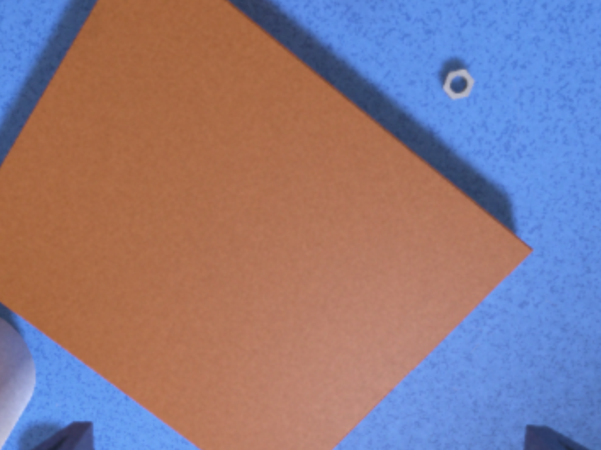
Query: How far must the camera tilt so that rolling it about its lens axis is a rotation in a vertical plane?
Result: 77°
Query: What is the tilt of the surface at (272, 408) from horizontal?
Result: 0°
